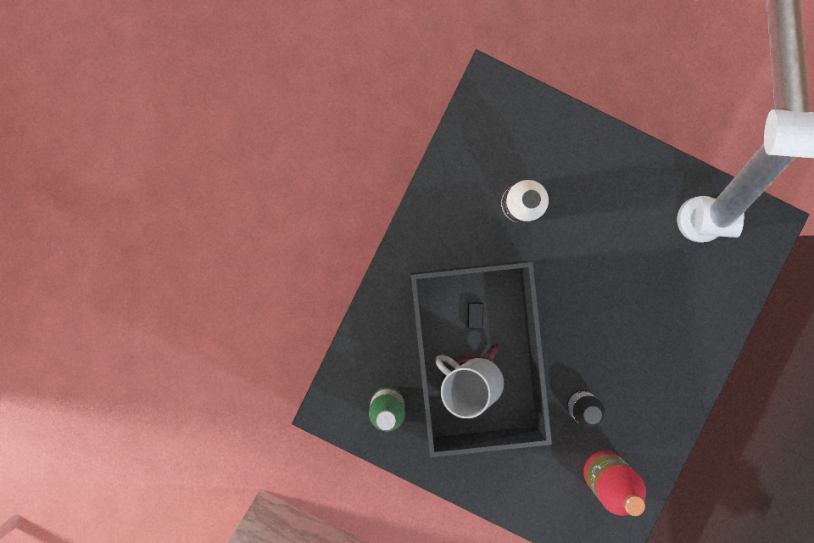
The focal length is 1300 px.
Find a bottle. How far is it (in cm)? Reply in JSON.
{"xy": [525, 201], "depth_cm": 208.3}
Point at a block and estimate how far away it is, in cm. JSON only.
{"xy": [475, 316], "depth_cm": 225.6}
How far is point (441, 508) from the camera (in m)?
2.91
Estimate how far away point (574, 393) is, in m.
2.28
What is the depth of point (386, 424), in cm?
206.1
